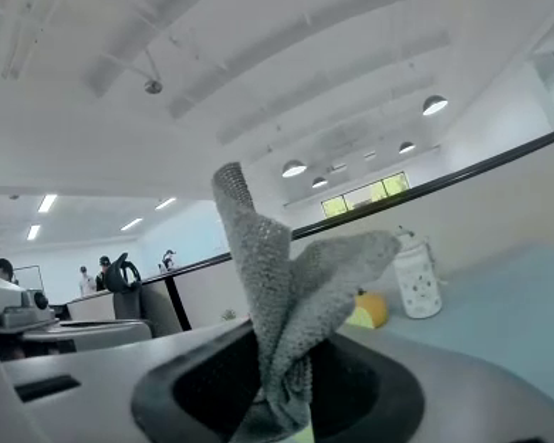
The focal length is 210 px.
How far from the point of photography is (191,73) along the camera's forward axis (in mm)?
2536

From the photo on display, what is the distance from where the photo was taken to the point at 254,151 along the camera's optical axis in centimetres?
504.0

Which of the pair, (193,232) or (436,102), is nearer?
(436,102)

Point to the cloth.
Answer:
[284, 300]

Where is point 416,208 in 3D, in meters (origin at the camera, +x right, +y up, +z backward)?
(0.382, 0.033, -0.521)

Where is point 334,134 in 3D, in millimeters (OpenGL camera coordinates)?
(1481, 2240, -5121)

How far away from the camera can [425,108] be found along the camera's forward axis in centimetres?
307.0

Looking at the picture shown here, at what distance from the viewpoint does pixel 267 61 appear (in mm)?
2801

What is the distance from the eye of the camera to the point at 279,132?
462.2cm

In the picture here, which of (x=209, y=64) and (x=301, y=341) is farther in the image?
(x=209, y=64)

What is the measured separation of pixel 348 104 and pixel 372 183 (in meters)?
2.60

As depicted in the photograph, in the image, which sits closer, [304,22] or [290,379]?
[290,379]

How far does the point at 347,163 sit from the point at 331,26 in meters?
4.04

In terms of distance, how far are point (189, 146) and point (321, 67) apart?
9.245 feet

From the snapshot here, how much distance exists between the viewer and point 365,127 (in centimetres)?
512.7

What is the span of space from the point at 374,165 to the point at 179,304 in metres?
6.21

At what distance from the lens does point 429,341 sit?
0.983 feet

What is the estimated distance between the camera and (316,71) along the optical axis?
325.5 cm
